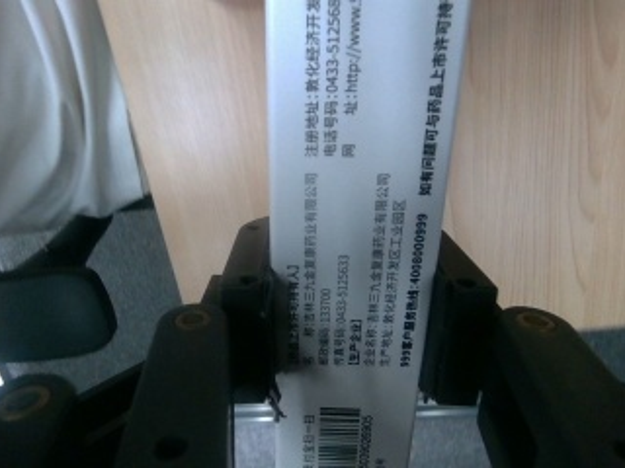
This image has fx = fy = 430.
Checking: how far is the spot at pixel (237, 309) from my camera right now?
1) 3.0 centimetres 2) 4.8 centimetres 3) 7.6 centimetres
3)
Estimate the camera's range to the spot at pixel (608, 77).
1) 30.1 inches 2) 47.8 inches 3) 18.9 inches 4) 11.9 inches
4)
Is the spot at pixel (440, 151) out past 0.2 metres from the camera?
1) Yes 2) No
2)
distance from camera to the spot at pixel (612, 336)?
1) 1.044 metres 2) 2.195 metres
1)
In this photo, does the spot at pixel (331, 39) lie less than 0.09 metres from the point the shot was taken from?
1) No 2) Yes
2)
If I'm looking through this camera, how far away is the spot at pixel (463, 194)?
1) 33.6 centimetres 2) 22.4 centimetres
1)
